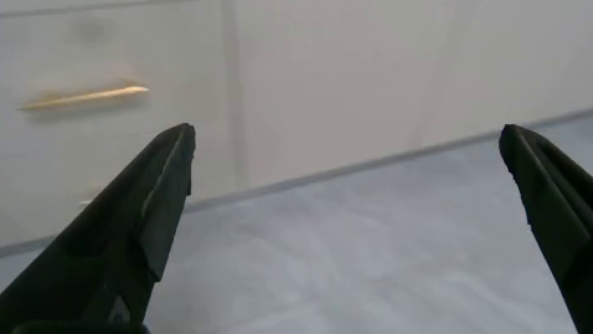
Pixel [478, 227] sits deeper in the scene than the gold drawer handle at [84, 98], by 40.9 centimetres.
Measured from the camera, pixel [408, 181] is 106.6 centimetres away.
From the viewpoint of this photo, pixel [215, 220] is 96.4 centimetres away.
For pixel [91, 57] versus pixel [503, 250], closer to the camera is pixel [91, 57].
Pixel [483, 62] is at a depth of 90.3 centimetres.
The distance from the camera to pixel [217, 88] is 70.6 centimetres.
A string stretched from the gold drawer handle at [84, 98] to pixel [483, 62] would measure 81.3 centimetres.
